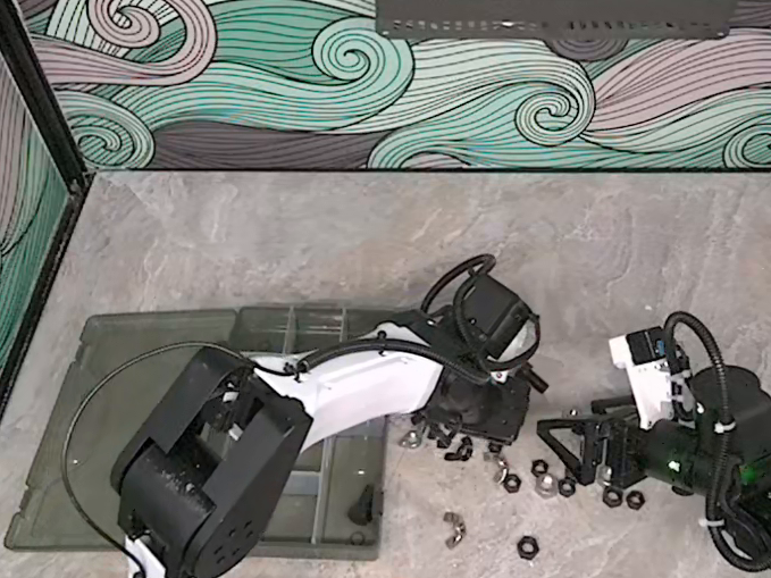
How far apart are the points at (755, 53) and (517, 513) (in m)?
0.688
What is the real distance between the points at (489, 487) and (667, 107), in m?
0.610
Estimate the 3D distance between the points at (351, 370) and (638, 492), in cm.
46.0
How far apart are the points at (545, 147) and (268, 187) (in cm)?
41.8
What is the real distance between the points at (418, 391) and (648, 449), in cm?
24.8
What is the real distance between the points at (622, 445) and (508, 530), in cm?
20.0
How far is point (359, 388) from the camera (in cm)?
59.8
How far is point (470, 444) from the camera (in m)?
0.948
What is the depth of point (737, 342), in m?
1.048
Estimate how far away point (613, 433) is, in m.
0.770
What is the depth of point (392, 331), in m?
0.684
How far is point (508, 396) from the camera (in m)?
0.851
